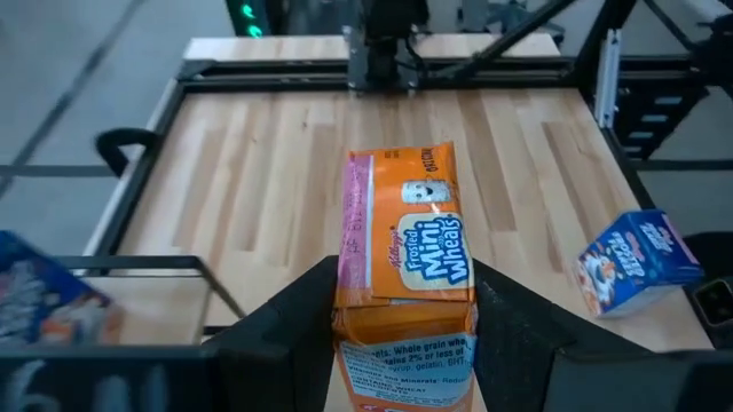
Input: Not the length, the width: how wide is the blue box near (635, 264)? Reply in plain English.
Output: The estimated width of the blue box near (635, 264) is 9.0 centimetres.
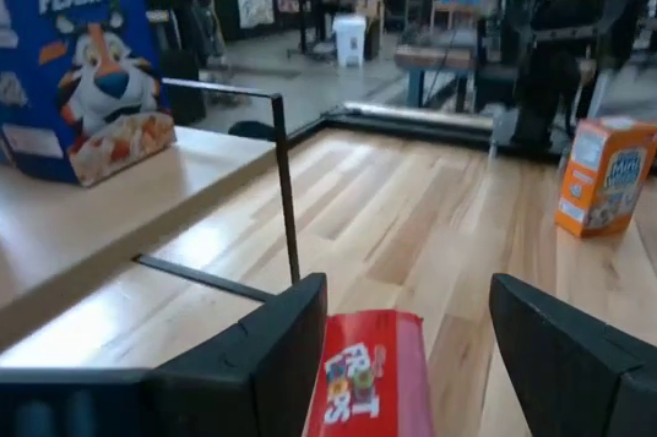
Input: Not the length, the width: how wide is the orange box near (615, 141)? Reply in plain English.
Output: The estimated width of the orange box near (615, 141) is 8.2 centimetres.
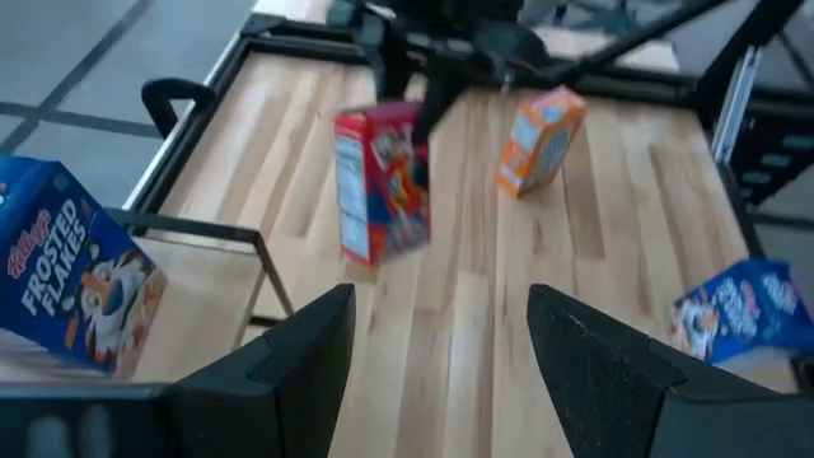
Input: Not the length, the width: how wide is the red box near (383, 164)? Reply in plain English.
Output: The estimated width of the red box near (383, 164) is 7.6 centimetres.
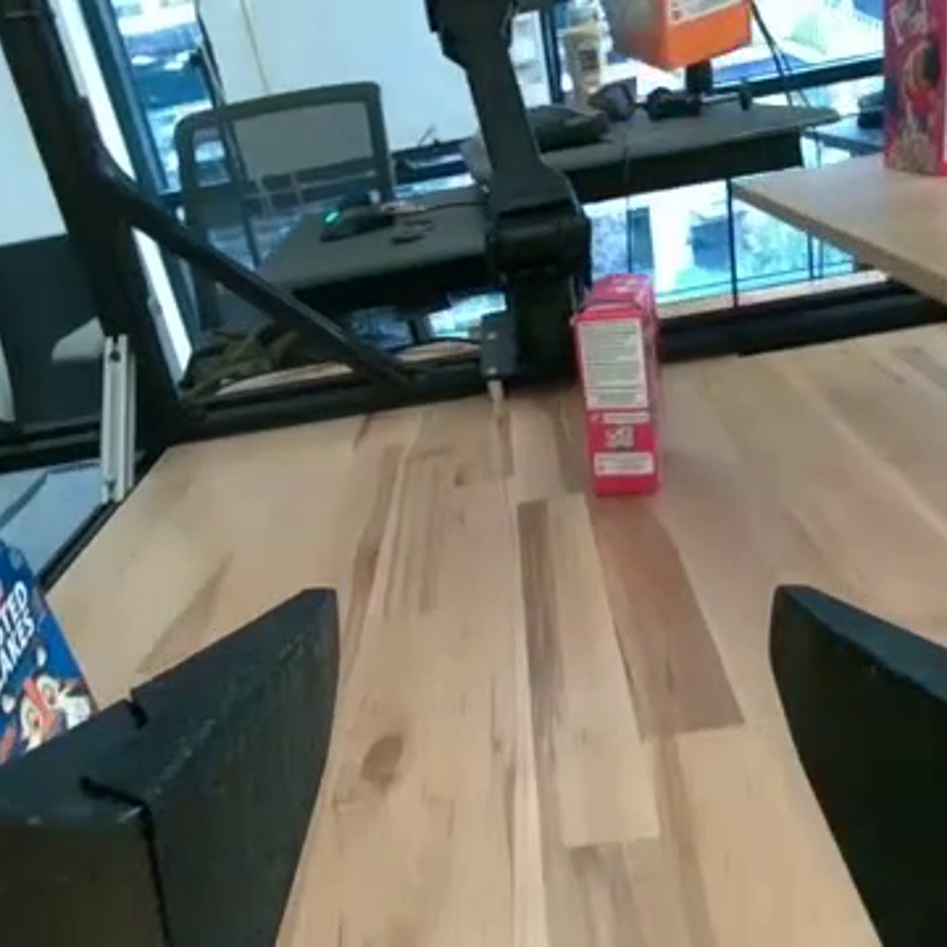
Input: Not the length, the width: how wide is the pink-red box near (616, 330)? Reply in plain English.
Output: The estimated width of the pink-red box near (616, 330) is 4.5 centimetres.
